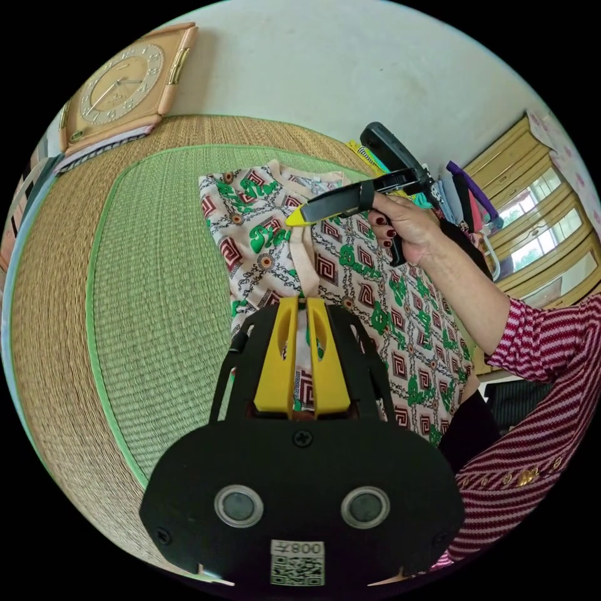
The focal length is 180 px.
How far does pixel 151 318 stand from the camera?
5.60 inches

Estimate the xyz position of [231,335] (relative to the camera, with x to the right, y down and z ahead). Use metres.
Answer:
(-0.075, 0.030, 0.174)

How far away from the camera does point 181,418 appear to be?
0.123 meters

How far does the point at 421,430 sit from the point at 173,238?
1.620 ft

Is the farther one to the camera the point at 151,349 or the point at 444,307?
the point at 444,307

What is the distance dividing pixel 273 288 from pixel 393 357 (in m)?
0.219

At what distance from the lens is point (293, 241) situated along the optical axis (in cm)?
23.8

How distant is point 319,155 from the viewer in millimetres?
425

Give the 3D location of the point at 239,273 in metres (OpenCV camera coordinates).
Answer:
(-0.073, -0.037, 0.193)

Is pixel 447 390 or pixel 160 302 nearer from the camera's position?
pixel 160 302

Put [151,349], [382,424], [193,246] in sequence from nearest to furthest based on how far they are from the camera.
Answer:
[382,424]
[151,349]
[193,246]

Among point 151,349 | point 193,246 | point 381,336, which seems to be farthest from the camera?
point 381,336

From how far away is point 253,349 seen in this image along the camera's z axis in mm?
83

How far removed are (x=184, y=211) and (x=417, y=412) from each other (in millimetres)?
499

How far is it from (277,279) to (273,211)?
0.123 m

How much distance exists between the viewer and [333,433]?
0.157ft

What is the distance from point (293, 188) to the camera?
291 mm

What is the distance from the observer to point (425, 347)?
1.002 feet

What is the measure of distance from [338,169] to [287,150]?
6.64 inches

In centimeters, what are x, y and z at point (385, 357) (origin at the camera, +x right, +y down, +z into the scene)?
(13.1, 8.0, 25.1)

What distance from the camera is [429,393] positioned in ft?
0.888

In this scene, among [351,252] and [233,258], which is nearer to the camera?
[233,258]
